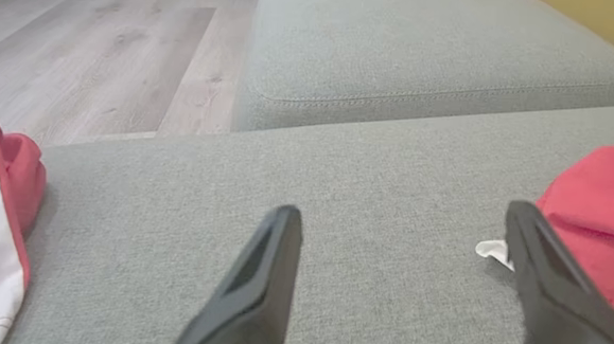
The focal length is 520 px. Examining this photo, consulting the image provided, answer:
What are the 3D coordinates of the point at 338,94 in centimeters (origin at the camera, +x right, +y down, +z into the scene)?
(3.9, -9.1, 61.5)

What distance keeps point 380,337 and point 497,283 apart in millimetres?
70

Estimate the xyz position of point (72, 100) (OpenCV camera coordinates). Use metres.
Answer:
(-0.632, -0.198, 1.544)

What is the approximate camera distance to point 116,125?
54.38 inches

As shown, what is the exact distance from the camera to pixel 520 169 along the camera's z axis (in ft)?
1.15

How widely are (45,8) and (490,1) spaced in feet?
7.41

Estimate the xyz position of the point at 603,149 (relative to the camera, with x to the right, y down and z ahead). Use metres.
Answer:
(0.162, -0.012, 0.260)

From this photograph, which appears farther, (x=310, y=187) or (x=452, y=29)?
(x=452, y=29)

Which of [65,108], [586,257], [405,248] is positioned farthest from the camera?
[65,108]

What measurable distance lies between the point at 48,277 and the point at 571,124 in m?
0.40

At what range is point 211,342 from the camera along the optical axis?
7.5 cm

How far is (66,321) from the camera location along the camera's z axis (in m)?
0.28

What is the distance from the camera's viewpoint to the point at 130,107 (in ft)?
4.82

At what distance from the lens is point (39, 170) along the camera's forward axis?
386 mm

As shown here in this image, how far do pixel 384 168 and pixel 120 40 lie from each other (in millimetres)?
1847

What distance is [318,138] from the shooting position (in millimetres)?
444

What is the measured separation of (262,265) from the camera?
88 millimetres

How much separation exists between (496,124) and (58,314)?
1.134 ft

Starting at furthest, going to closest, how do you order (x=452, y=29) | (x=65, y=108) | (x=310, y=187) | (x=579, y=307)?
(x=65, y=108) > (x=452, y=29) > (x=310, y=187) > (x=579, y=307)

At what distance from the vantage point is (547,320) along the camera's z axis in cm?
7.7

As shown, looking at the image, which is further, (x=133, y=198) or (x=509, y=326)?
(x=133, y=198)

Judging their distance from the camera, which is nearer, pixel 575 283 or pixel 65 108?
pixel 575 283

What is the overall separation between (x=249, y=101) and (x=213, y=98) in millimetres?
865
